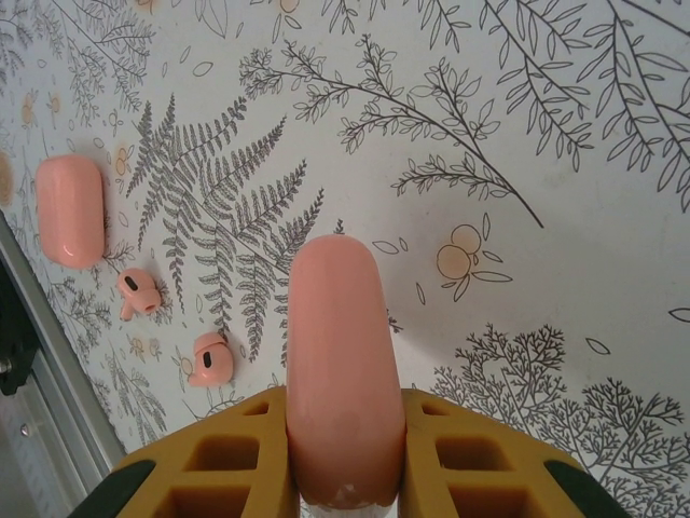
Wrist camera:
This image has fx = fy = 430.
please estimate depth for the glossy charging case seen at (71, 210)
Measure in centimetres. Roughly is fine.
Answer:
21 centimeters
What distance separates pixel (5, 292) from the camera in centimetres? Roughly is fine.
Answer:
31 centimeters
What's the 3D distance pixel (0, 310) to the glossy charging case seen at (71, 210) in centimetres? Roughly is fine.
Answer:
16 centimeters
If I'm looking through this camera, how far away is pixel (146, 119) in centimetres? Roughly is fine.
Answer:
20 centimeters
